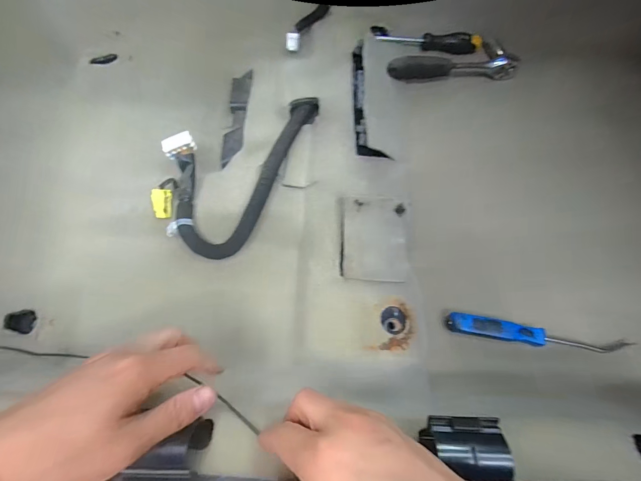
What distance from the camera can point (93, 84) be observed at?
551 mm

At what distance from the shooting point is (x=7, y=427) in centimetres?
18.7

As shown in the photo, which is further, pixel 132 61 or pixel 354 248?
pixel 132 61

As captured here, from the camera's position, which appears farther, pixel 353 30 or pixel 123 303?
pixel 353 30

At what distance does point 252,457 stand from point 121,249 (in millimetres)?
326

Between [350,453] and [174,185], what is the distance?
379mm

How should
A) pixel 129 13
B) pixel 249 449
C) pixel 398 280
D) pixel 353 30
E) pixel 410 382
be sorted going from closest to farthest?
1. pixel 249 449
2. pixel 410 382
3. pixel 398 280
4. pixel 353 30
5. pixel 129 13

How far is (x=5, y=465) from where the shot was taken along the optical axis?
6.93 inches

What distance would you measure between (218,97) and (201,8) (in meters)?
0.132

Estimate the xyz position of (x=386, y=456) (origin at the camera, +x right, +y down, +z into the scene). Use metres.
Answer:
(0.035, 0.116, 0.175)

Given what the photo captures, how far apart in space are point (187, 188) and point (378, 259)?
0.872ft

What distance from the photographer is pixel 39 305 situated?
1.373 feet

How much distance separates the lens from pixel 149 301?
16.28 inches

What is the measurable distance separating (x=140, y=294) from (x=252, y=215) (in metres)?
0.178

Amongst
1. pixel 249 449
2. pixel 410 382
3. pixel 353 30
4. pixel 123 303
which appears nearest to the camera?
pixel 249 449

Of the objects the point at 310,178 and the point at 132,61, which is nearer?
the point at 310,178

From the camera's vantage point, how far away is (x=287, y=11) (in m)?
0.504

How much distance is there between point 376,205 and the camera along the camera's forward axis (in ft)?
1.261

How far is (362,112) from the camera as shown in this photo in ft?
1.320

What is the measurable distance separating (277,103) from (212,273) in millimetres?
255

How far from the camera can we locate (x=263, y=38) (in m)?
0.524

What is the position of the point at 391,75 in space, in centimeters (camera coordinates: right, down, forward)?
(9.6, -22.3, 43.7)

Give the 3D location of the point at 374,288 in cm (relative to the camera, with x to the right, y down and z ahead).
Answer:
(5.9, 5.2, 35.3)
